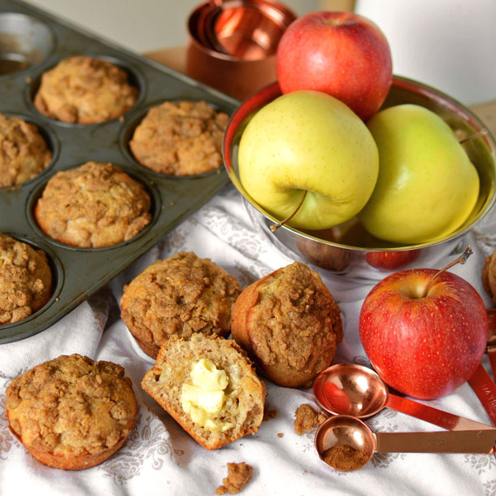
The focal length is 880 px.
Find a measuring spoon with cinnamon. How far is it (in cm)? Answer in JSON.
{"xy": [365, 442], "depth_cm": 48.0}
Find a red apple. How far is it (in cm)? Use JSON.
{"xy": [424, 332], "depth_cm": 46.7}
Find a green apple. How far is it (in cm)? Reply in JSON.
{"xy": [308, 160], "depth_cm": 47.0}
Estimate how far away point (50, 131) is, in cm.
63.0
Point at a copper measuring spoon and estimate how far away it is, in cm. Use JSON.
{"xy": [375, 398], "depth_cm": 50.4}
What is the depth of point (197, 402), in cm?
47.2
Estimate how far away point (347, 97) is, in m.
0.520
